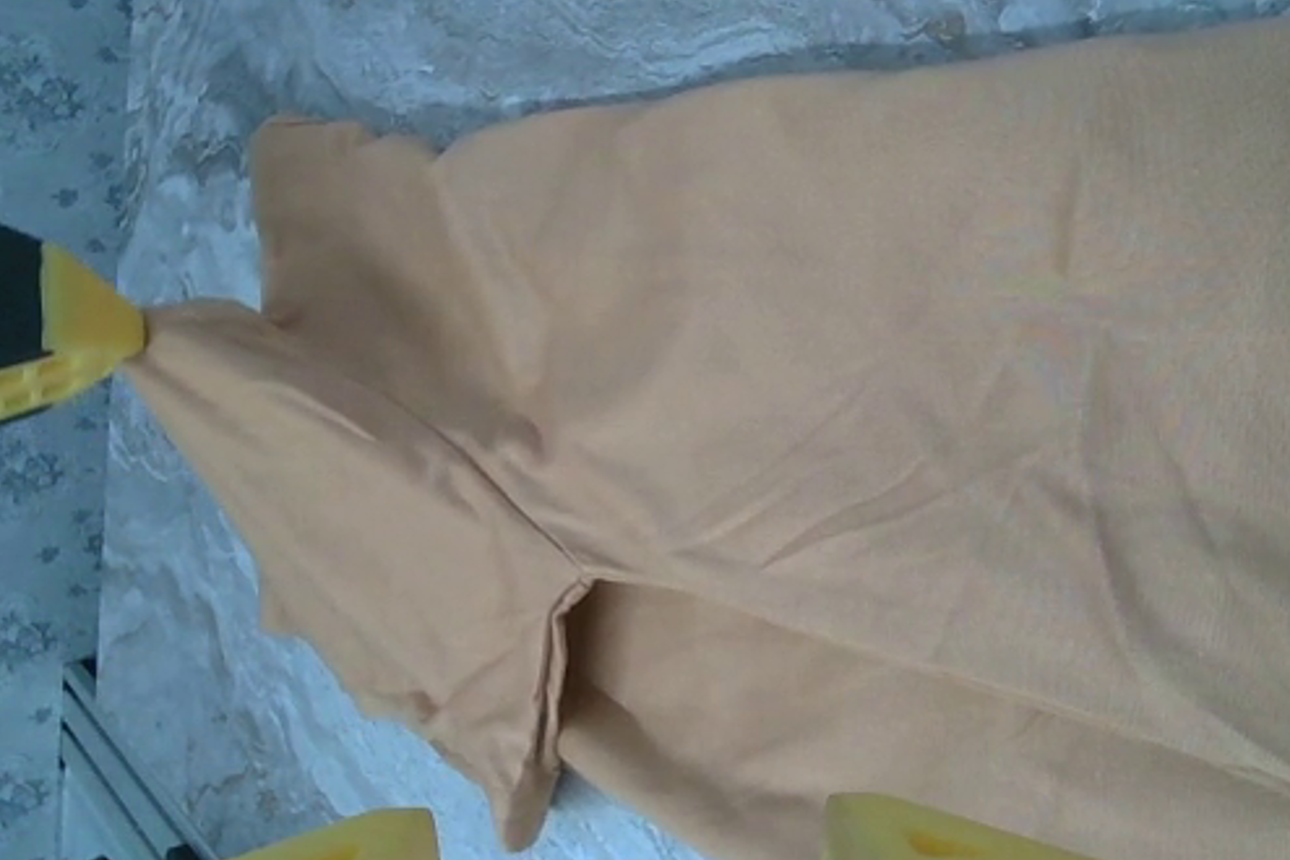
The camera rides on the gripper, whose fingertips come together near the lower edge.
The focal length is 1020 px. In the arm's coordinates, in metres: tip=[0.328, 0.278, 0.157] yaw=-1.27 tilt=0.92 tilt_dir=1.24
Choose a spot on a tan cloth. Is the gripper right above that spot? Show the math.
Tan cloth: at (1017, 381)
Going straight down, the gripper lands at: (1168, 664)
Gap right in the picture ≈ -0.026 m
Gap up in the picture ≈ 0.055 m
Picture right, in the arm's axes = (cos(yaw), sin(yaw)) = (cos(-1.27), sin(-1.27)) = (0.296, -0.955)
Picture up, in the arm's axes = (-sin(yaw), cos(yaw)) = (0.955, 0.296)
Move = gap right × picture right + gap up × picture up = -0.026 × (0.296, -0.955) + 0.055 × (0.955, 0.296) = (0.045, 0.041) m
New position = tip + move = (0.328, 0.278) + (0.045, 0.041) = (0.373, 0.319) m
Length of the move = √(0.045² + 0.041²) = 0.061 m
Lined up (within 0.02 m)? 0.061 ≥ 0.02, so no
